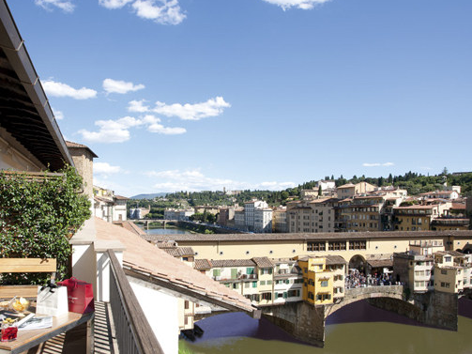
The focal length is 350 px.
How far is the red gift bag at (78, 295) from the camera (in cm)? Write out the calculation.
Endpoints: (74, 277), (74, 313)
Actual size ≈ 26.6 cm
Size in pixels = 313 - 277 = 36 px
Depth = focal length · actual size / size in pixels = 350 · 26.6 / 36 = 258.6 cm
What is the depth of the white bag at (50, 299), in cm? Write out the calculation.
Endpoints: (36, 301), (68, 301)
Actual size ≈ 23.2 cm
Size in pixels = 68 - 36 = 32 px
Depth = focal length · actual size / size in pixels = 350 · 23.2 / 32 = 253.8 cm
